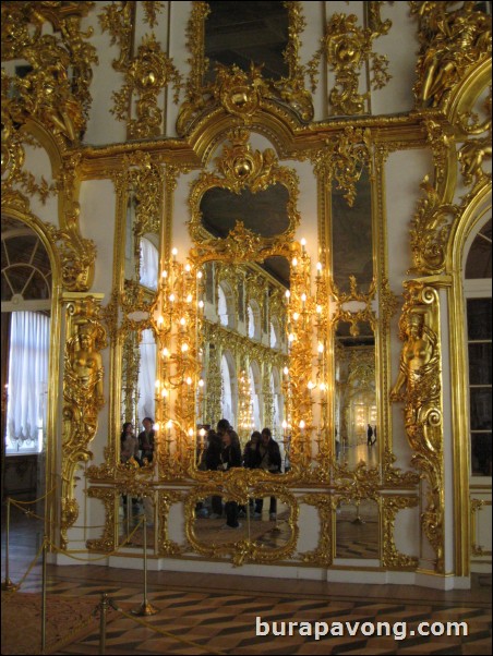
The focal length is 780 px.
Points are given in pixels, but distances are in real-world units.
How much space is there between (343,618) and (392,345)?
3.01m

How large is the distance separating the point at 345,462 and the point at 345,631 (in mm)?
2283

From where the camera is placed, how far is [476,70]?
26.6 feet

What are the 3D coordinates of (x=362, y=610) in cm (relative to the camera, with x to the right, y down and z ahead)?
(106, 259, 712)

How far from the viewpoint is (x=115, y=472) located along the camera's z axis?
9.20 metres

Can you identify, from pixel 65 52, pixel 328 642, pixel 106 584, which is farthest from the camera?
pixel 65 52

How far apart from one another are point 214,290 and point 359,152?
2.32m

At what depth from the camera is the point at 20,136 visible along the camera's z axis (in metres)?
9.78

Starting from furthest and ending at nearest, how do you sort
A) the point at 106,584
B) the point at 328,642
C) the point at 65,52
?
the point at 65,52, the point at 106,584, the point at 328,642

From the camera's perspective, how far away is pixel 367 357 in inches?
337

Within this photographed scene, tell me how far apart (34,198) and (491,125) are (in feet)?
18.2

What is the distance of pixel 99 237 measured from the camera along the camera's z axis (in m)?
9.63

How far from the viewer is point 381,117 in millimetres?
8742

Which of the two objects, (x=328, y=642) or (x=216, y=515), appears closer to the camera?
(x=328, y=642)

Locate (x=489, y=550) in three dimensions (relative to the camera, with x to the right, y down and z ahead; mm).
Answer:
(2482, 2281, 7961)

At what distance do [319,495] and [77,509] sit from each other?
9.46ft

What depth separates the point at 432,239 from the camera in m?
8.38

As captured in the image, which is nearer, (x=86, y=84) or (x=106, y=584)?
(x=106, y=584)

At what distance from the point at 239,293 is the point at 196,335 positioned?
27.9 inches

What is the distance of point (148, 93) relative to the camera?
9.63m

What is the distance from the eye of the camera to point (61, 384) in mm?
9430

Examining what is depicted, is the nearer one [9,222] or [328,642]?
[328,642]

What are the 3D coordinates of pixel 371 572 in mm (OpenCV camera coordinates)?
(1327, 2603, 8273)
